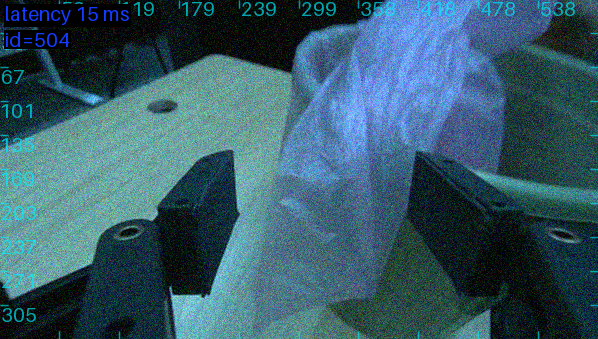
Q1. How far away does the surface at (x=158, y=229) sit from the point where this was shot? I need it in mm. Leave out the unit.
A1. 72

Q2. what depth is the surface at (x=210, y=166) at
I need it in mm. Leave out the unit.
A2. 93

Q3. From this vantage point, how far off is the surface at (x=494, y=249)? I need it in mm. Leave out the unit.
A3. 68

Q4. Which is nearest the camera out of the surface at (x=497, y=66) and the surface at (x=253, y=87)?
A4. surface at (x=497, y=66)

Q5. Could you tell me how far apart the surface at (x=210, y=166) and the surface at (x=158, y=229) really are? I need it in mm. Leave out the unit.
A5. 27

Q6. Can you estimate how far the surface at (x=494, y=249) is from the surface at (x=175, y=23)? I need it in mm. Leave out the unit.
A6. 1655

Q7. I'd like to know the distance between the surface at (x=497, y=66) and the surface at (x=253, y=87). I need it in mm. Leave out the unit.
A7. 430

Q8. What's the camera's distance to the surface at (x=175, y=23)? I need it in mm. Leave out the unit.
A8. 1429

